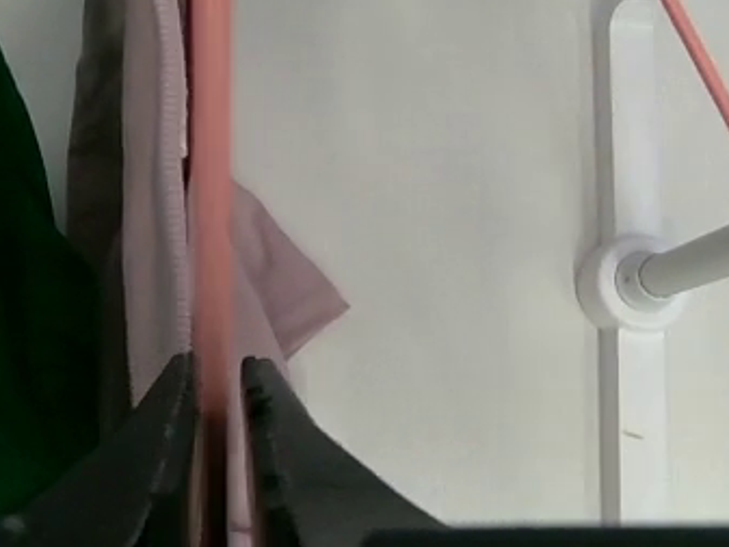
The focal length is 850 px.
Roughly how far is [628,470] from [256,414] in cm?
43.8

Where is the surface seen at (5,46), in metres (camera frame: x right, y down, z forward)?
(-0.227, -0.144, 0.506)

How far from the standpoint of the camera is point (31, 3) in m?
0.513

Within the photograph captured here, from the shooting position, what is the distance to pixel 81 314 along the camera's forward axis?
16.36 inches

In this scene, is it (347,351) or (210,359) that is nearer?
(210,359)

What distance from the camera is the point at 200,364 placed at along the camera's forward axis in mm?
131

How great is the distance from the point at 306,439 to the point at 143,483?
22 mm

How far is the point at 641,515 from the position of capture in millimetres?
502

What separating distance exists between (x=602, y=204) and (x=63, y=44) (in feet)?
1.156

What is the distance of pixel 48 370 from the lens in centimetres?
36.5

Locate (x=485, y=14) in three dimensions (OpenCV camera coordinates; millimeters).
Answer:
(77, -169, 563)

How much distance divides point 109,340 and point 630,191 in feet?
1.059

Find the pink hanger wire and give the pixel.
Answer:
(213, 57)

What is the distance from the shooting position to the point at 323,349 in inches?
19.90

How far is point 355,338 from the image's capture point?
510mm

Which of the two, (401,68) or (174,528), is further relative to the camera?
(401,68)

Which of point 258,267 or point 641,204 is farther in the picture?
point 641,204

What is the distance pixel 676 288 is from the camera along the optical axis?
0.482 meters
